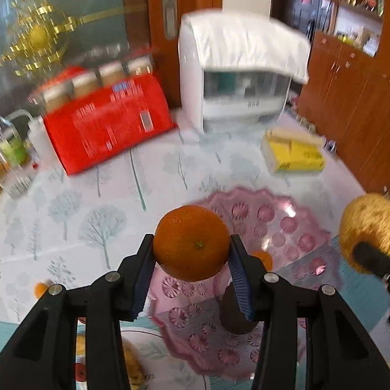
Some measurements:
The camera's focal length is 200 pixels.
open gripper how much for the orange at (191, 242) (centimetres)? Answer in a sentence. -> The breadth of the orange at (191, 242) is about 4.1 cm.
What's the depth to the bench at (68, 216) (centimetres)? Answer in a sentence. -> The camera is separated from the bench at (68, 216) by 34.6 cm.
The orange at (191, 242) — depth (centimetres)? Answer in a sentence. -> The distance from the camera to the orange at (191, 242) is 9.6 cm.
